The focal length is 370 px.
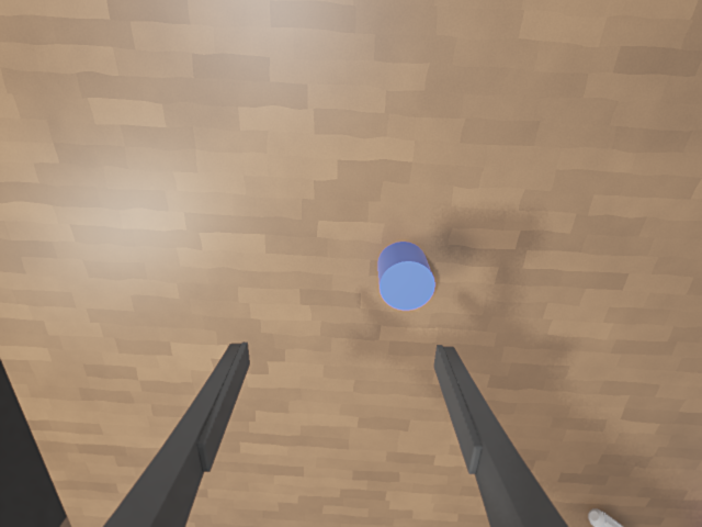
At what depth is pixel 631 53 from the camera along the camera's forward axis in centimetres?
19.5

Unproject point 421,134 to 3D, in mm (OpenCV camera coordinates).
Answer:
(41, -75, 214)

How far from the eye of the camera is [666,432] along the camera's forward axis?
302 millimetres

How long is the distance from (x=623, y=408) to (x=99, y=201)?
16.29 inches

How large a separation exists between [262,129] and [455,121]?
0.367 feet

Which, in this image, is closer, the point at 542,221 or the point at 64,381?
the point at 542,221

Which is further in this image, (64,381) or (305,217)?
(64,381)

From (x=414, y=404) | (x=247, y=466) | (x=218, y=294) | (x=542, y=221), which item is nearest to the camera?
(x=542, y=221)

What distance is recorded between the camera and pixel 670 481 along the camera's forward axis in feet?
1.069

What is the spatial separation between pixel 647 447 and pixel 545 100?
0.302 m

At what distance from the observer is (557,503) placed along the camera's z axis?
1.123ft

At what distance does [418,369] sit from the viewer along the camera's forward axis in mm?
284

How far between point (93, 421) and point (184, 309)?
152 millimetres

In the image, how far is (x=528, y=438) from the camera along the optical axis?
310 millimetres

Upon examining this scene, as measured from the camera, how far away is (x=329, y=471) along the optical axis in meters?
0.334

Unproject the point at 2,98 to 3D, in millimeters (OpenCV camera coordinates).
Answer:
(-202, -96, 213)

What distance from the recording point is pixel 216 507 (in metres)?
0.360
